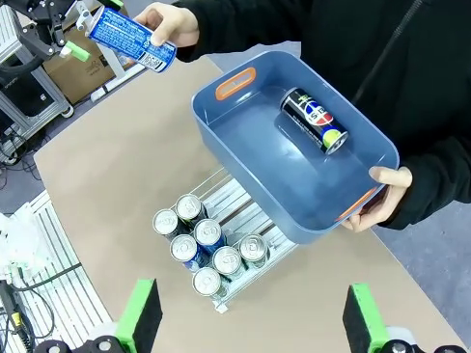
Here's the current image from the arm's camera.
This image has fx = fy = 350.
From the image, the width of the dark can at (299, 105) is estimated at 0.05 metres.
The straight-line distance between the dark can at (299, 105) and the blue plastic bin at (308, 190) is 0.13 metres.
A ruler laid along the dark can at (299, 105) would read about 0.12 metres.
